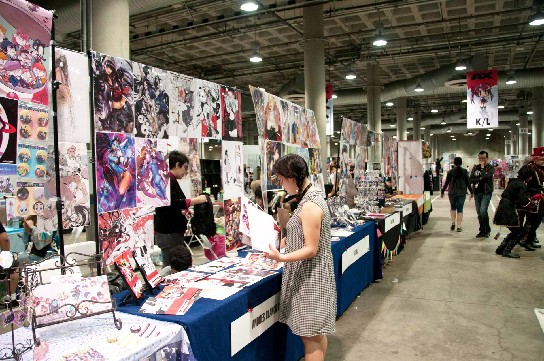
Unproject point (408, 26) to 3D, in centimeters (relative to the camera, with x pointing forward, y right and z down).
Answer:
(1101, 380, -430)

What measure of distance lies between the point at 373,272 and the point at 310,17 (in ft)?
19.3

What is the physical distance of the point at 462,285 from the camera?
4.86 meters

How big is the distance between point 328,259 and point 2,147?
1.69 metres

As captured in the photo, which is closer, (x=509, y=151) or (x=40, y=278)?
(x=40, y=278)

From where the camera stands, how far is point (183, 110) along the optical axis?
9.24 ft

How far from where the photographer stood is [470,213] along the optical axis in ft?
38.8

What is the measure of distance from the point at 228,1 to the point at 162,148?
7.96 m

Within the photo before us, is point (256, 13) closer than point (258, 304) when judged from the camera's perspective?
No

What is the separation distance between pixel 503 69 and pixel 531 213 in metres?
13.8

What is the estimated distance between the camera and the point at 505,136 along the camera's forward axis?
107 feet

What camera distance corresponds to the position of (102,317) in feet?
5.66

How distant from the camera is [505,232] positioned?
334 inches

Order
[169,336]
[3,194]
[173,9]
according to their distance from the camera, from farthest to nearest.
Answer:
[173,9], [3,194], [169,336]

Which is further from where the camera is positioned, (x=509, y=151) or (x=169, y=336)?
(x=509, y=151)

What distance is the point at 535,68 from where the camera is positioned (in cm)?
1412

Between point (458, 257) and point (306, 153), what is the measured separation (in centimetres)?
342

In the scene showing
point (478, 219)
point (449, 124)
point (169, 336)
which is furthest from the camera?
point (449, 124)

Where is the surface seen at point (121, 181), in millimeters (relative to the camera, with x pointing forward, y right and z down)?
(2328, -889, 5)

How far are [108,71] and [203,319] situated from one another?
1.48 m

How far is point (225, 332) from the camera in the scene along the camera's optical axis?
194cm

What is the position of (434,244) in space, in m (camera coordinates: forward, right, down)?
(7.37, 3.04, 1.20)

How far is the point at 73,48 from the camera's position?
12.5m
